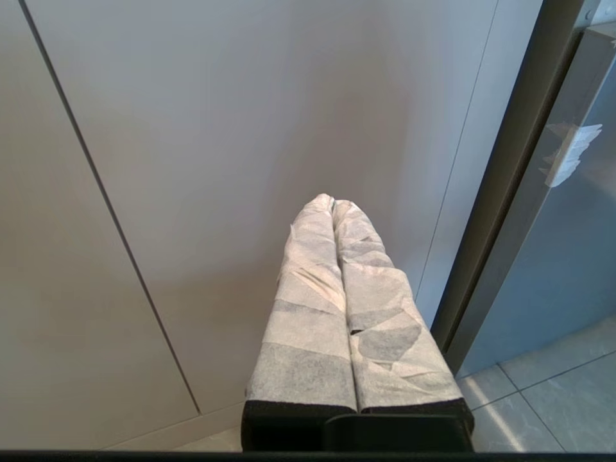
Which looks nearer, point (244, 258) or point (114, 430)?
point (244, 258)

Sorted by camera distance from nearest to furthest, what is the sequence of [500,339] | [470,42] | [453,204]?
[470,42]
[453,204]
[500,339]

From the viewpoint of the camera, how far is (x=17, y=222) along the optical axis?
0.412m

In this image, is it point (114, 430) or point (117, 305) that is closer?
point (117, 305)

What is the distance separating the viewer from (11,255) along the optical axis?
433mm

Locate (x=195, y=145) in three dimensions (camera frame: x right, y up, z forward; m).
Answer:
(-0.119, 0.090, 0.436)

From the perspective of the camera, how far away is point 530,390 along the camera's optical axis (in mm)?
1002

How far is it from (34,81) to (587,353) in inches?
49.52

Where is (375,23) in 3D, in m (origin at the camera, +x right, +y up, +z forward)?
(0.067, 0.210, 0.427)

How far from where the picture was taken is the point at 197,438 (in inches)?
35.87

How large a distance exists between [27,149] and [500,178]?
63.9 centimetres

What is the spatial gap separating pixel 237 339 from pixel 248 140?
37.3 cm

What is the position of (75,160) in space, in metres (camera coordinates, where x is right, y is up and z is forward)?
(-0.225, 0.068, 0.394)

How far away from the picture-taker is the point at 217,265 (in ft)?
1.856

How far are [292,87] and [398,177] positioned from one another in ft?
0.727

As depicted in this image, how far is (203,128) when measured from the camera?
16.78 inches

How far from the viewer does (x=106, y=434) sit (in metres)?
0.749

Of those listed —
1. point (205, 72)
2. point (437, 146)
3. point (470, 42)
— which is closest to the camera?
point (205, 72)

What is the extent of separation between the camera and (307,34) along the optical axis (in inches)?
16.05

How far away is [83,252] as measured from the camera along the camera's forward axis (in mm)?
467

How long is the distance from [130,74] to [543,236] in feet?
2.093

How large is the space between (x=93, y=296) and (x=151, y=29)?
331 millimetres

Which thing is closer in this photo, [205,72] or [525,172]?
[205,72]
